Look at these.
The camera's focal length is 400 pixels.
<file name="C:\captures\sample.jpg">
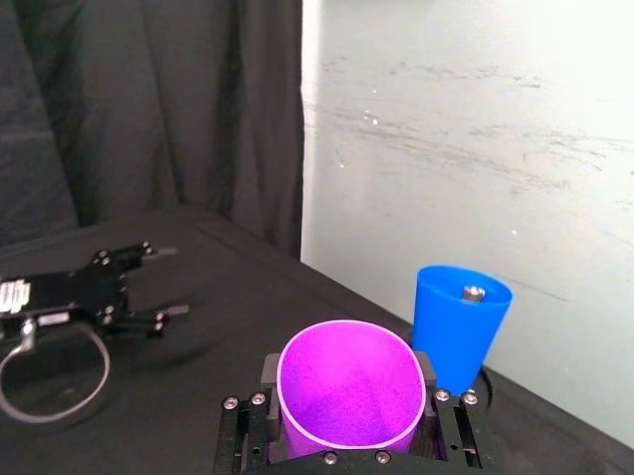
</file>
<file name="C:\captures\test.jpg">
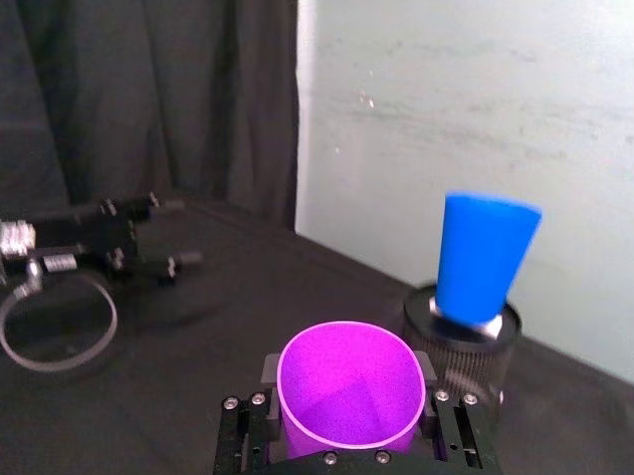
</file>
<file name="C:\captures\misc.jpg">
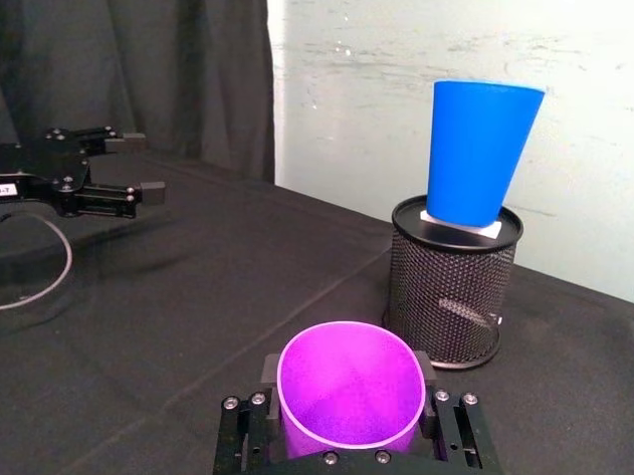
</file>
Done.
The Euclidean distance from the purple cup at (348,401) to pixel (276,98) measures 86cm.
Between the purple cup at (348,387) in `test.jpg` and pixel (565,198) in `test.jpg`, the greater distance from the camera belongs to pixel (565,198) in `test.jpg`.
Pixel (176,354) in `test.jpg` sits 38cm from the camera.
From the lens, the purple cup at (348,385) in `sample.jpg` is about 17cm away.
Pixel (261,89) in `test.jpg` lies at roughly 87cm from the camera.
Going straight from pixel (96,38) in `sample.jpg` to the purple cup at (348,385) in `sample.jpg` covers 74cm.
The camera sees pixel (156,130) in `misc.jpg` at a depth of 80cm.
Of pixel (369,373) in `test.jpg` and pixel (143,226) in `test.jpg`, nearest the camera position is pixel (369,373) in `test.jpg`.
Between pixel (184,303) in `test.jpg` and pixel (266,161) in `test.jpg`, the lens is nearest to pixel (184,303) in `test.jpg`.
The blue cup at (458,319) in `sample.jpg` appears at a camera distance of 25cm.
